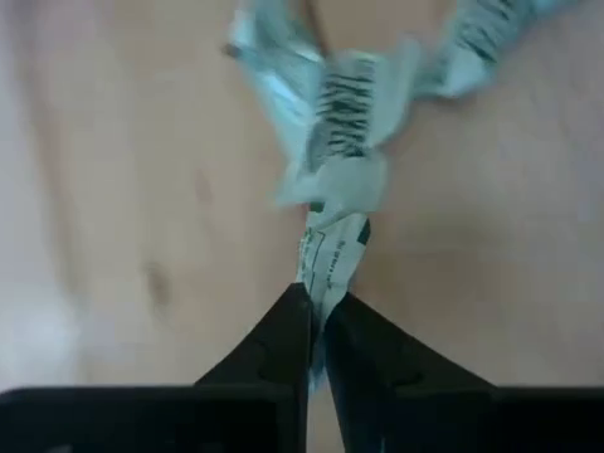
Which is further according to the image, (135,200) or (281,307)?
(135,200)

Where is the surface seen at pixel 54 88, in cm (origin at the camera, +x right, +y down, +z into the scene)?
(-10.6, -5.9, 16.8)

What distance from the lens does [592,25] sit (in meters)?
0.111

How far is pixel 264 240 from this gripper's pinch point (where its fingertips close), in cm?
3.4

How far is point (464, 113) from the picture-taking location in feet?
0.390

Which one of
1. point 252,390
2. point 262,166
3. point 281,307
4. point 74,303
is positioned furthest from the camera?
point 74,303

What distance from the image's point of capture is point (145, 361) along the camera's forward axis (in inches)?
5.81

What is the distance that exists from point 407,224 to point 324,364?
4.9 cm

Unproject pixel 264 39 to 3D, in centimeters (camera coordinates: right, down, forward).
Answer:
(-1.2, -6.1, 13.2)

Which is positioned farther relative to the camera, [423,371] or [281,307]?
[281,307]

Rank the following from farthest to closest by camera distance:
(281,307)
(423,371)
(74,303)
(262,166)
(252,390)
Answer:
(74,303) → (262,166) → (281,307) → (423,371) → (252,390)

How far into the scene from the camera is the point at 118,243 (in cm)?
15.4

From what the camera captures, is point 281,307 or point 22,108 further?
point 22,108

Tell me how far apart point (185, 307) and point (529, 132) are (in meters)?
0.121

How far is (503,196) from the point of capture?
0.115 metres

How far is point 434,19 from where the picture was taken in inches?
4.83

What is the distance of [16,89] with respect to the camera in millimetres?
175

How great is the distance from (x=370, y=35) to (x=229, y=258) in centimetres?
8.5

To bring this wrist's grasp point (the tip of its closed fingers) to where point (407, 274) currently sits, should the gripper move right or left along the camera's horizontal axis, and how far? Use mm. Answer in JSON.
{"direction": "right", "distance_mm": 27}

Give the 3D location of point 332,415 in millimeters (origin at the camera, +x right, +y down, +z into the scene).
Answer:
(9, 59, 126)

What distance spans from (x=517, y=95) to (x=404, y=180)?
38 millimetres

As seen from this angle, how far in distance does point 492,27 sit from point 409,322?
82mm

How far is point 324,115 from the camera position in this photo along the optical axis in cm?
11.9

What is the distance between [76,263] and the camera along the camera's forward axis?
0.524 feet

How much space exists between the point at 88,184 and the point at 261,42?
8.9cm

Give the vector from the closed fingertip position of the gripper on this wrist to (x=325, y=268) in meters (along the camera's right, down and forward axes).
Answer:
(0.002, -0.009, -0.003)

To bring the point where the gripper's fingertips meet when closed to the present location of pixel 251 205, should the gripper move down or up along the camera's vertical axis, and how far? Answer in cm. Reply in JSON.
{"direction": "up", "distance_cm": 2.7}
